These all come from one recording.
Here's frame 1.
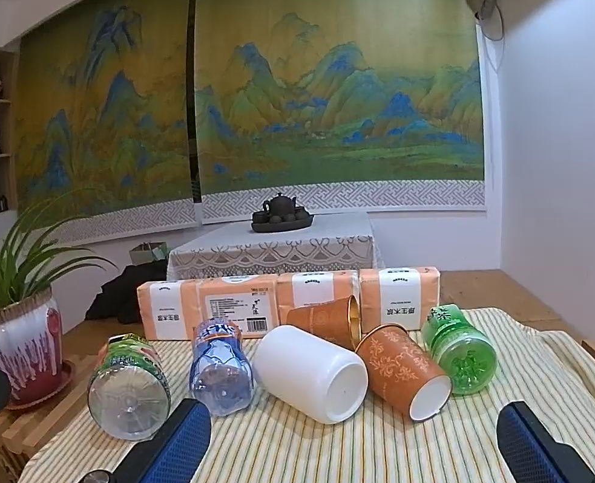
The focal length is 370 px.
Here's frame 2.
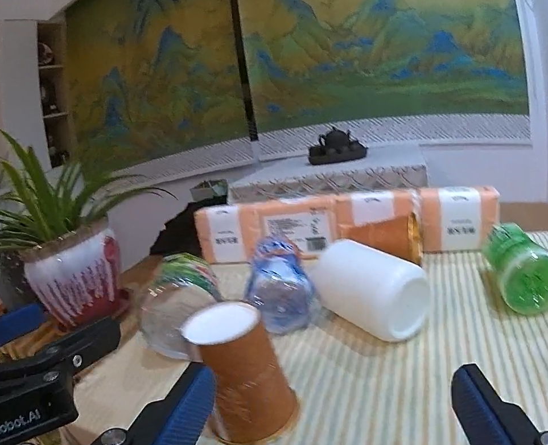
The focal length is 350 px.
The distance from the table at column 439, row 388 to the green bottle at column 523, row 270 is 0.14 m.
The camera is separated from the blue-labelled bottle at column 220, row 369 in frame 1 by 0.33 m.
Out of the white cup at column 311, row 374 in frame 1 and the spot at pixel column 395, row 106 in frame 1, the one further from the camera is the spot at pixel column 395, row 106 in frame 1.
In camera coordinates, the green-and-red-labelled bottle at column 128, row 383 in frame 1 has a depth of 0.30 m.
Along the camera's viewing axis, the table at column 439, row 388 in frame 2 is 0.22 m out.
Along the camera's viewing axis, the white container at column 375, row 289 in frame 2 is 0.27 m out.
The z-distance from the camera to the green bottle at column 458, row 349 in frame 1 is 0.32 m.
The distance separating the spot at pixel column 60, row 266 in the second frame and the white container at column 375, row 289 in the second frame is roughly 0.40 m.
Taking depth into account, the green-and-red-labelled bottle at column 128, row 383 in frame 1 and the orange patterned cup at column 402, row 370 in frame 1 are 0.25 m apart.
